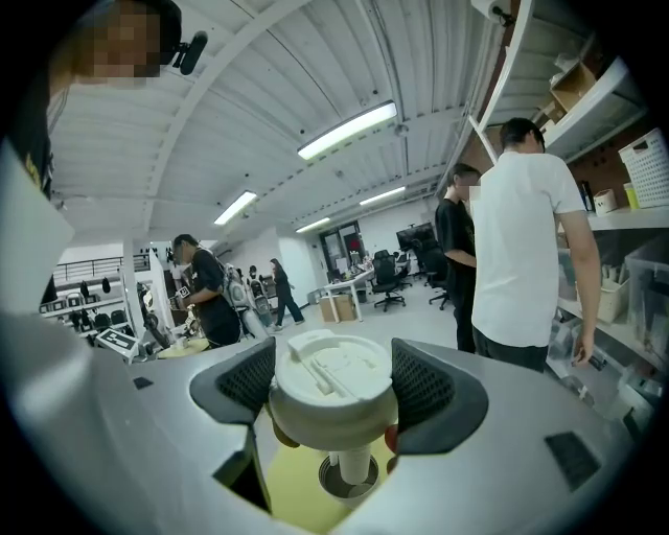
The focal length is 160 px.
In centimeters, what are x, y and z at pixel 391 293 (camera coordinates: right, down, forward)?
(144.4, 75.3, 382.9)

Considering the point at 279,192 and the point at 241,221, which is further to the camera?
the point at 241,221

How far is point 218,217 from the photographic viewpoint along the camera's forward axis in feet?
8.039

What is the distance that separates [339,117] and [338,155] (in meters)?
0.763

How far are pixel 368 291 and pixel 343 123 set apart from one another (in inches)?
153.47

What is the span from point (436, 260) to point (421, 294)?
1059mm

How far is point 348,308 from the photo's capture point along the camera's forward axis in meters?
2.861

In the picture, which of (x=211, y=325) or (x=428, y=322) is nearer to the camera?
(x=211, y=325)

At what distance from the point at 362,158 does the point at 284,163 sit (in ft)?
4.612

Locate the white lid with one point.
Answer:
(333, 377)

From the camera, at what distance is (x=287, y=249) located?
15.922ft

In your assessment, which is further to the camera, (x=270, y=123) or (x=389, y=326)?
(x=389, y=326)

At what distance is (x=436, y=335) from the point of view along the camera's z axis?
5.268 feet

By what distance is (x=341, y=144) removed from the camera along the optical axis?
211.1 cm

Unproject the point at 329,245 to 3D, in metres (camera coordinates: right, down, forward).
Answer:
(-0.167, -0.646, 5.465)

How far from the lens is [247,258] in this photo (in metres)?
5.103

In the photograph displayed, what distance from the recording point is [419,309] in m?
2.469

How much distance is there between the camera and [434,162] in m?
3.029
